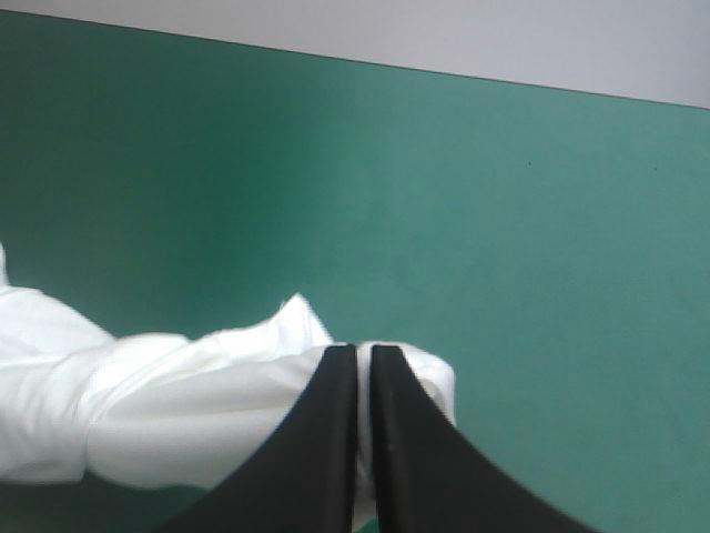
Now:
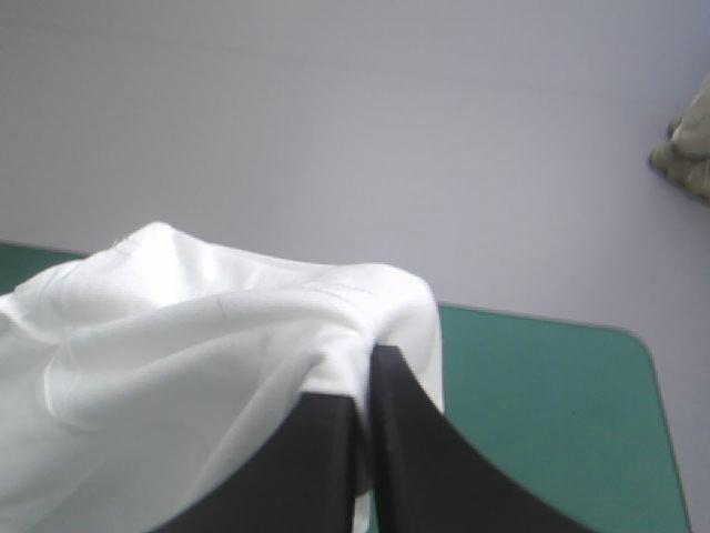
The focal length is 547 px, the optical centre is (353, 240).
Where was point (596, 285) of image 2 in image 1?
[678, 90]
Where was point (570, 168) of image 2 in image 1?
out of view
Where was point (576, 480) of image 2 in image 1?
[641, 233]
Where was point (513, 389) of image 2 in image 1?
[590, 166]
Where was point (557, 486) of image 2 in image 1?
[624, 237]
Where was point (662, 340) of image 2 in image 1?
out of view
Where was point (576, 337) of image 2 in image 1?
[654, 129]
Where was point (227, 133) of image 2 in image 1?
out of view
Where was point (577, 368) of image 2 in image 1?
[652, 152]
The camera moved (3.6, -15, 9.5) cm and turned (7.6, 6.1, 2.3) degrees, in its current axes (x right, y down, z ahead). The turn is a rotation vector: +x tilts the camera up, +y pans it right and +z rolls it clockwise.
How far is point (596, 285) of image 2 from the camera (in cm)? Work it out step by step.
Same point in image 1: (678, 90)
Lens distortion: small
Without the rotation = (678, 90) rotated by (-7.6, -6.1, -2.3) degrees = (592, 161)
Shift in y = 161 - 285 = -124 px
Pixels from centre = 161 - 240 = -79 px
Depth = (focal length · move down - pixels from centre · move ahead) / shift = (547 · (-15) - (-79) · 9.5) / (-124) = (-8205 - (-750.5)) / (-124) = -7454.5 / (-124) = 60.1 cm
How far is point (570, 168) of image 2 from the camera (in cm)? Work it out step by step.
Same point in image 1: out of view, so can't triangulate
Depth ≈ 72.0 cm
